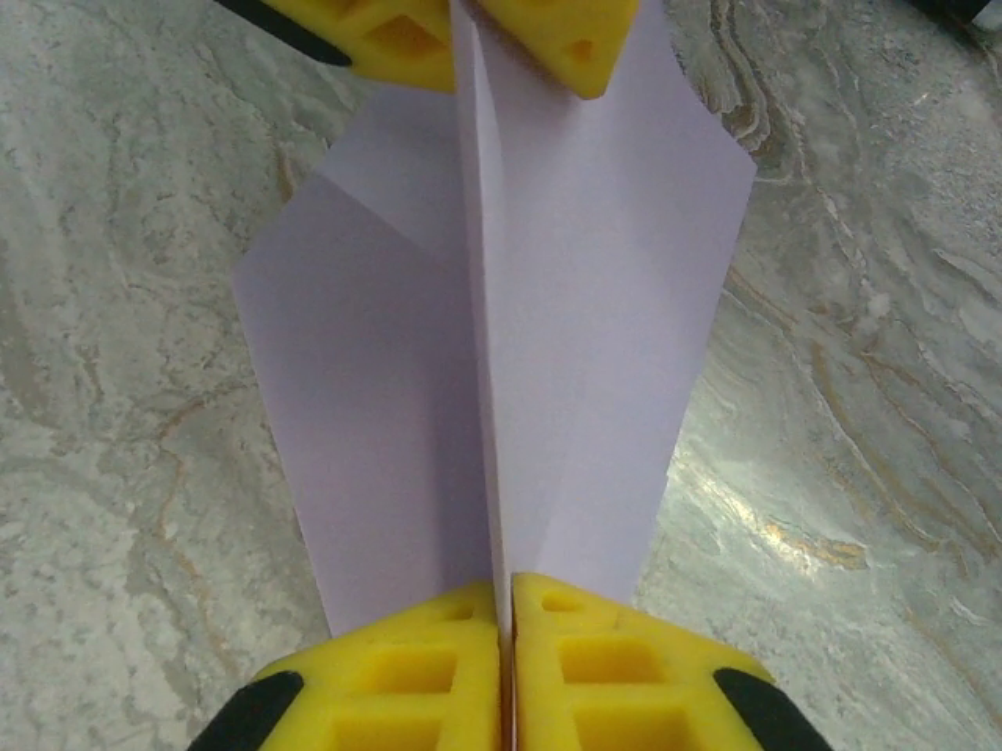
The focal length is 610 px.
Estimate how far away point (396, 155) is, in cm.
14.0
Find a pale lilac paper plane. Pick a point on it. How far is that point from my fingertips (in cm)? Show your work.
Where the fingertips would meet: pixel (510, 607), depth ≈ 9.3 cm
Pale lilac paper plane: pixel (512, 446), depth ≈ 10.3 cm
Ahead = object depth - fingertip depth = 10.3 - 9.3 = 1.0 cm
Right of the fingertips ≈ 0.1 cm
Down from the fingertips ≈ -2.4 cm
Total distance = √(ahead² + right² + down²) = √(1.0² + 0.1² + (-2.4)²) = 2.6 cm
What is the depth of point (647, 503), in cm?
12.3
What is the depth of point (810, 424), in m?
0.141
